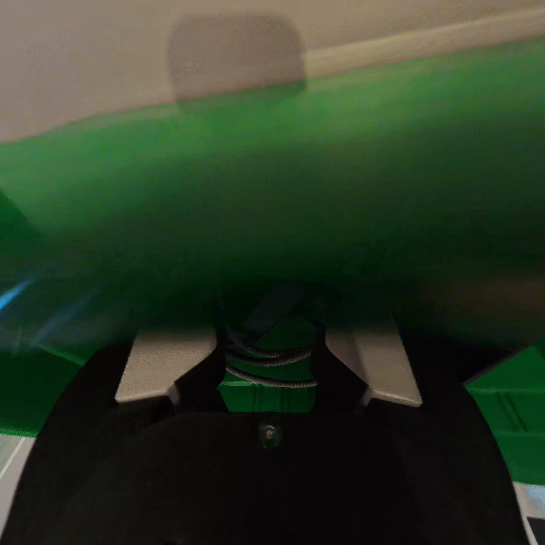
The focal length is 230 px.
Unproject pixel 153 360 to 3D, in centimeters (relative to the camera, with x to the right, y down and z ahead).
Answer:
(-3.5, 2.6, 6.8)

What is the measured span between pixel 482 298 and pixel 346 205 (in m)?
0.057

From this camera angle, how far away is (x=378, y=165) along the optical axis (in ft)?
0.308

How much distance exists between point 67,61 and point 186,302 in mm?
96

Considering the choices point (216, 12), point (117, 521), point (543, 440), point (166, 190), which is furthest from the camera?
point (543, 440)

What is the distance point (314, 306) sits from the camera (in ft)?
0.308

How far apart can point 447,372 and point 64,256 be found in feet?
0.514

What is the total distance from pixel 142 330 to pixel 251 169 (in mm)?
76

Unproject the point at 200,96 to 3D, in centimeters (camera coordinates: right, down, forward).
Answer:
(-2.7, -6.6, 8.6)

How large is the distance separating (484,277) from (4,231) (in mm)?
221

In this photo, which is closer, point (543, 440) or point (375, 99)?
point (375, 99)

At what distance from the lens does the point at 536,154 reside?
0.293ft

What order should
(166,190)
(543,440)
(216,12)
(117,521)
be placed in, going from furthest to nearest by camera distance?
(543,440)
(166,190)
(216,12)
(117,521)

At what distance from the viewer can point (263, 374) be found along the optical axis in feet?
0.588

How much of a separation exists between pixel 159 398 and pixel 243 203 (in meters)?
0.078

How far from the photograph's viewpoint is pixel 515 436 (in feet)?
0.507

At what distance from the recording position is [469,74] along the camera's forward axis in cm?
7.6

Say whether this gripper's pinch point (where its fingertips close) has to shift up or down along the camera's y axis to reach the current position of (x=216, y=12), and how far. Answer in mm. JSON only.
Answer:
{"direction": "up", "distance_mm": 71}

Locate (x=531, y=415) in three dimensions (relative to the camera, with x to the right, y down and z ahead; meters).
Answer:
(0.180, 0.099, 0.159)

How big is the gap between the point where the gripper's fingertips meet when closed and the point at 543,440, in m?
0.217

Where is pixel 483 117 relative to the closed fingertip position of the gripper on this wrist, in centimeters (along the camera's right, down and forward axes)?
(7.8, -4.8, -6.1)

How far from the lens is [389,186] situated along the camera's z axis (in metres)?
0.094

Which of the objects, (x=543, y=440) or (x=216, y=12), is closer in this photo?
(x=216, y=12)

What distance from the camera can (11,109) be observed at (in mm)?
94

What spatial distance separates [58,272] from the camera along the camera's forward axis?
0.321 feet

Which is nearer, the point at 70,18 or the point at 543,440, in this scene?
the point at 70,18

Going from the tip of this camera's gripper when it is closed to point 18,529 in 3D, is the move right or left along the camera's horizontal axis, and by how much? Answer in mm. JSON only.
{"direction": "left", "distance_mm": 43}
